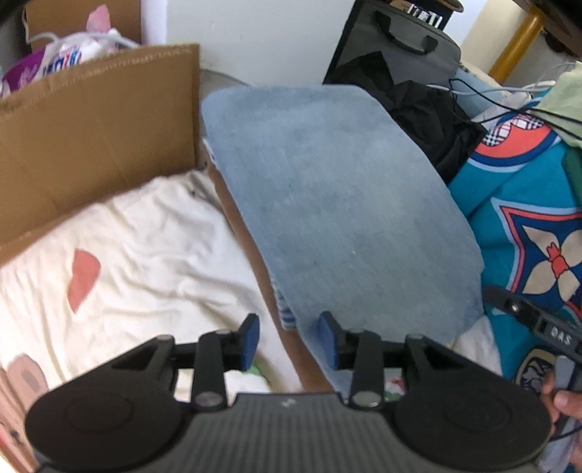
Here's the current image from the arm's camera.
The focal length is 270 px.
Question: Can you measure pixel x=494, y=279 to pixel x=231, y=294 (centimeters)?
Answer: My estimate is 33.0 cm.

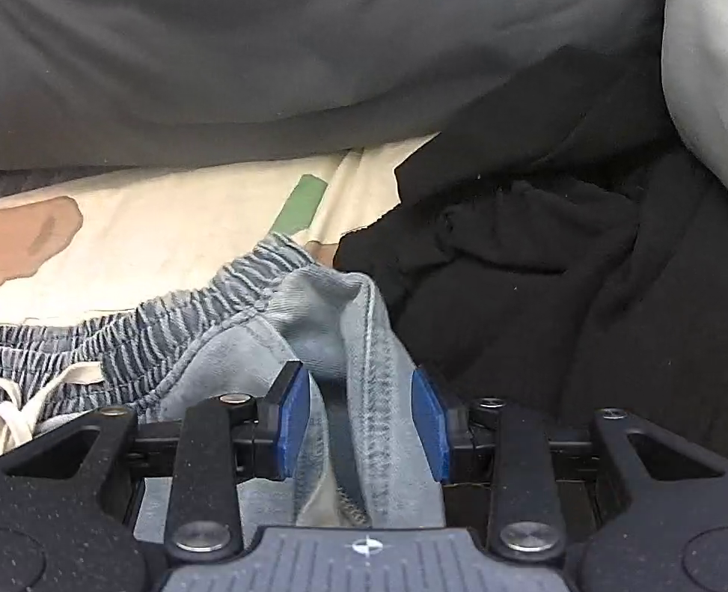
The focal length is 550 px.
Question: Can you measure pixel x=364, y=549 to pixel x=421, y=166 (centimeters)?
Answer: My estimate is 23.8 cm.

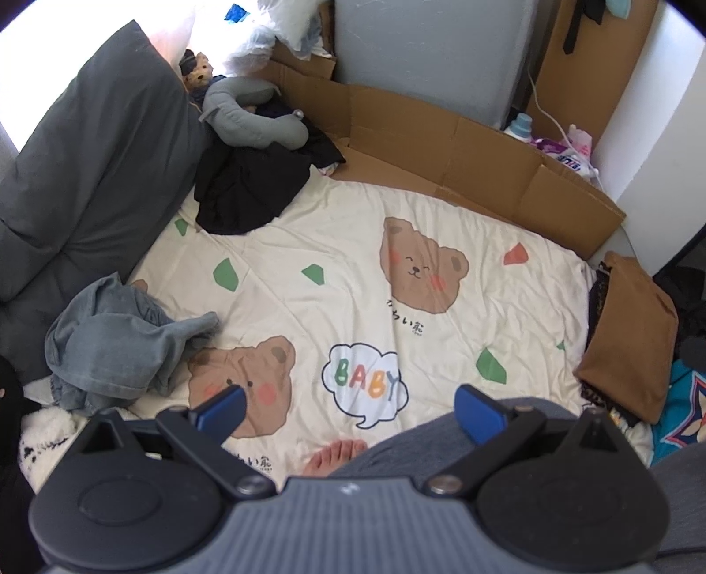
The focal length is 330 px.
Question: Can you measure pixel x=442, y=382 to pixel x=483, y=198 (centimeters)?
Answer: My estimate is 48.2 cm.

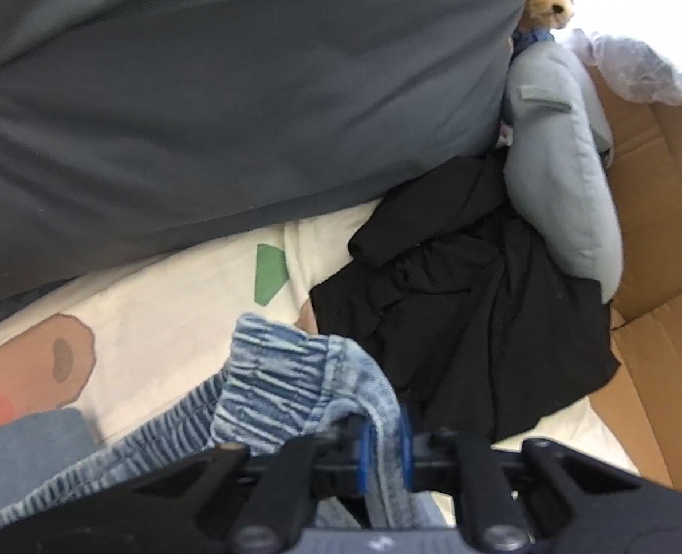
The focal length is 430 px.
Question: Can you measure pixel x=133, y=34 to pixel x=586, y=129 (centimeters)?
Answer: My estimate is 32.7 cm.

